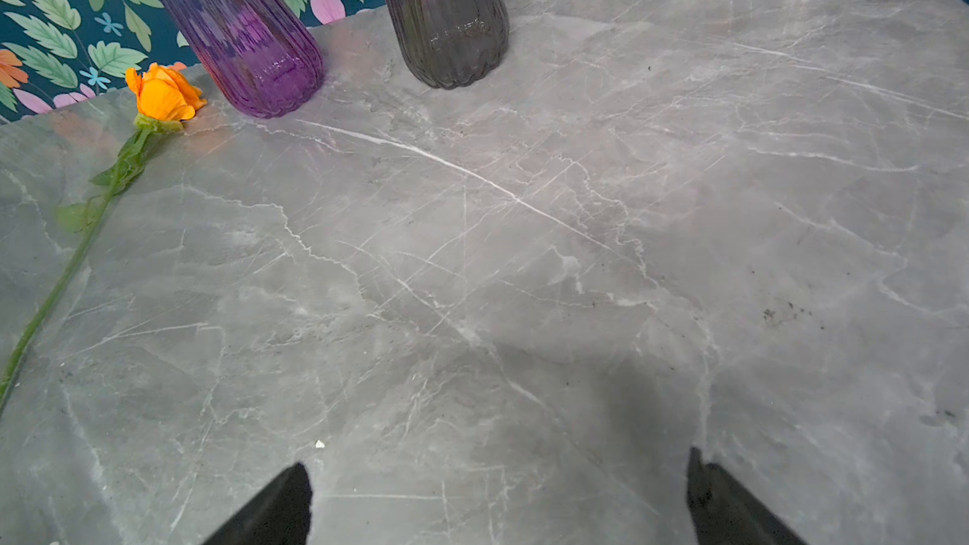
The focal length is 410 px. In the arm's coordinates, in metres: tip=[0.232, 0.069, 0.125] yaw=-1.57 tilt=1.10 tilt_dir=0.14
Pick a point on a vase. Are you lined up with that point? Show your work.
Vase: pixel (255, 49)
Spot straight below the gripper: (567, 522)
Offset right in the image ≈ -0.242 m
Offset up in the image ≈ 0.353 m
Image right, in the arm's axes = (cos(yaw), sin(yaw)) = (cos(-1.57), sin(-1.57)) = (0.001, -1.000)
Image up, in the arm's axes = (-sin(yaw), cos(yaw)) = (1.000, 0.001)
Move = offset right · image right + offset up · image up = -0.242 · (0.001, -1.000) + 0.353 · (1.000, 0.001) = (0.353, 0.242) m
Target = tip + move = (0.232, 0.069) + (0.353, 0.242) = (0.585, 0.311) m
Distance to move = √(0.353² + 0.242²) = 0.428 m
Lined up (within 0.02 m)? 0.428 ≥ 0.02, so no
